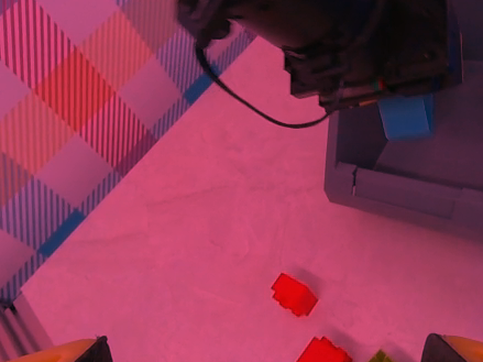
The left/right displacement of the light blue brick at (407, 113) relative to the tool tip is 99 mm right.
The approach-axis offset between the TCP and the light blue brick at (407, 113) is 222 mm.
